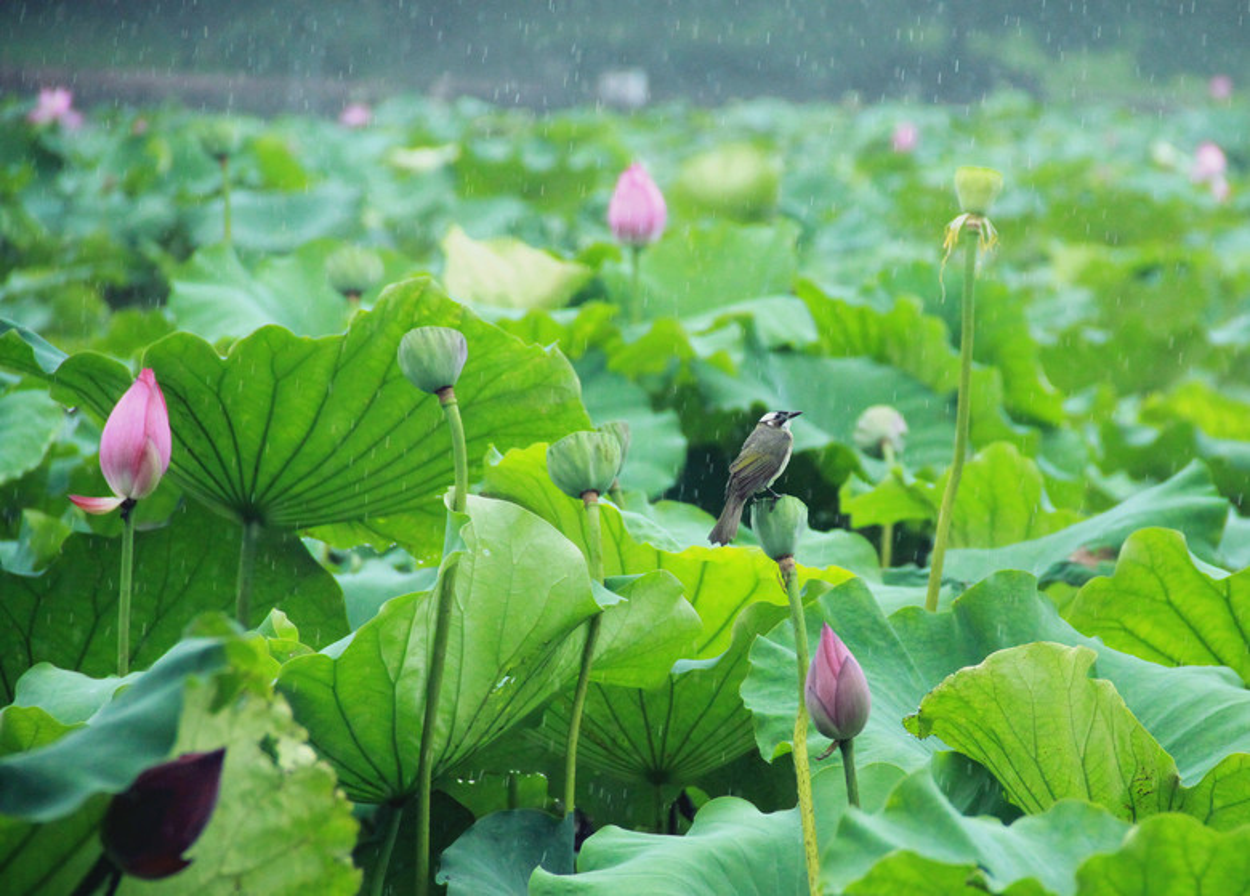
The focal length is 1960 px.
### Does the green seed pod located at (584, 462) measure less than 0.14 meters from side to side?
Yes

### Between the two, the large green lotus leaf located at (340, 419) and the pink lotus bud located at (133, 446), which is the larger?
The large green lotus leaf

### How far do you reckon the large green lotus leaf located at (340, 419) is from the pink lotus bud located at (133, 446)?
0.35 meters

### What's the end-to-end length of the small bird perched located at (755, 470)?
0.17 meters

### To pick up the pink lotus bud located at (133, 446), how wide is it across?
0.08 meters

